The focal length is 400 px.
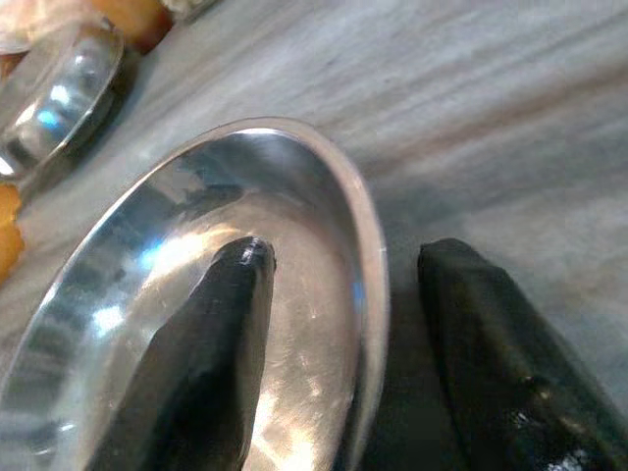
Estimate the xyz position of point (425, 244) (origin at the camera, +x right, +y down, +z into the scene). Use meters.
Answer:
(0.027, 0.003, 0.096)

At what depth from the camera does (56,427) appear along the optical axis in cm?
16.0

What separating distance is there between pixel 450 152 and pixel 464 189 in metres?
0.01

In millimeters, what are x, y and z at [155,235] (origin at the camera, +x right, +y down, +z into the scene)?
(-74, 2, 184)

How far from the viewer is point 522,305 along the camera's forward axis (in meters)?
0.07

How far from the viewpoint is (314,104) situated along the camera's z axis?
0.488ft

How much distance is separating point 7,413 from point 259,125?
0.496 feet

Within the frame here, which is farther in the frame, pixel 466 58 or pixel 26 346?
pixel 26 346

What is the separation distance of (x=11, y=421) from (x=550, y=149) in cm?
20.9

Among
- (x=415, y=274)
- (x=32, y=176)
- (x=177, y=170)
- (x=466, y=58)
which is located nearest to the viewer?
(x=415, y=274)

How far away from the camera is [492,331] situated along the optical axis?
6.7 centimetres

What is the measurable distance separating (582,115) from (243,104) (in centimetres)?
13.8

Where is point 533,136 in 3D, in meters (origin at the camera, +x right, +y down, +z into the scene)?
(0.053, -0.023, 0.095)

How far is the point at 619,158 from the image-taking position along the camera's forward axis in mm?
82

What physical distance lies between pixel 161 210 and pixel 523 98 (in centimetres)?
14.9

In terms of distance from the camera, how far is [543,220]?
0.08m

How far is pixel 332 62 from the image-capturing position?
16.0cm

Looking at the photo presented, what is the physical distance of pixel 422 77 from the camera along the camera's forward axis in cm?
12.7

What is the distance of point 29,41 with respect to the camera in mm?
345

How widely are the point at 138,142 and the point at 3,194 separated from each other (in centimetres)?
14.3

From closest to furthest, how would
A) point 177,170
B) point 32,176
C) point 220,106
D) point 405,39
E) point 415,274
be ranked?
point 415,274
point 405,39
point 177,170
point 220,106
point 32,176

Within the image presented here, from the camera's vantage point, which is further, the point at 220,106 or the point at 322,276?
the point at 220,106
